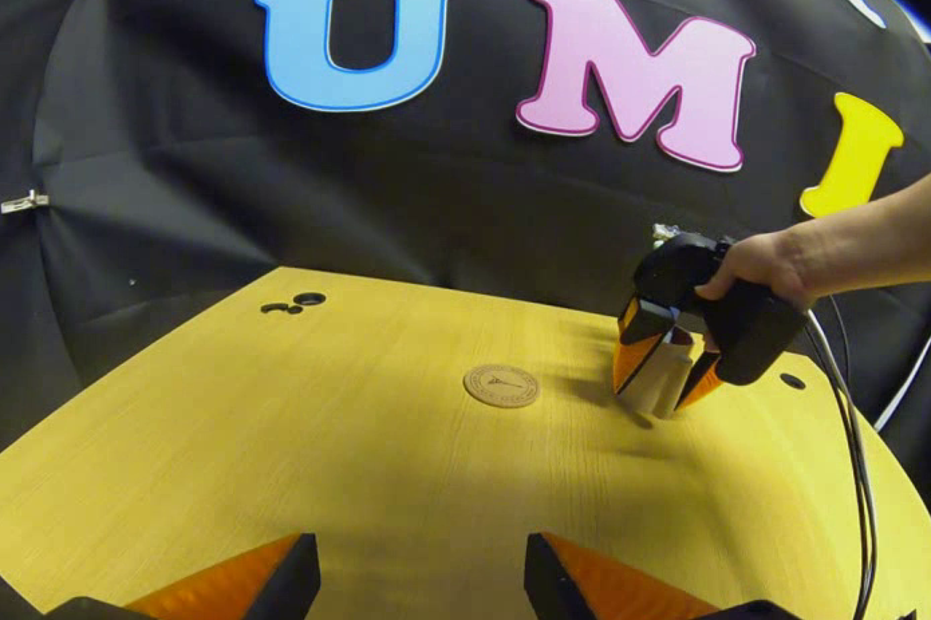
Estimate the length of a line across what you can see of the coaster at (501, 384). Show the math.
Actual size ≈ 9.0 cm
Edges: (464, 386), (539, 386)
Size in pixels = 539 − 464 = 75 px
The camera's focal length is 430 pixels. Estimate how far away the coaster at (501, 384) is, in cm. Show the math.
Distance from the camera = focal length × actual size / size in pixels = 430 × 9.0 / 75 = 51.6 cm
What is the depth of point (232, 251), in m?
0.70
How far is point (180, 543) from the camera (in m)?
0.25
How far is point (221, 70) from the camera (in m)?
0.50
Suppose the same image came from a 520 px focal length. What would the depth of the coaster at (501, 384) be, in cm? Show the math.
Distance from the camera = focal length × actual size / size in pixels = 520 × 9.0 / 75 = 62.4 cm
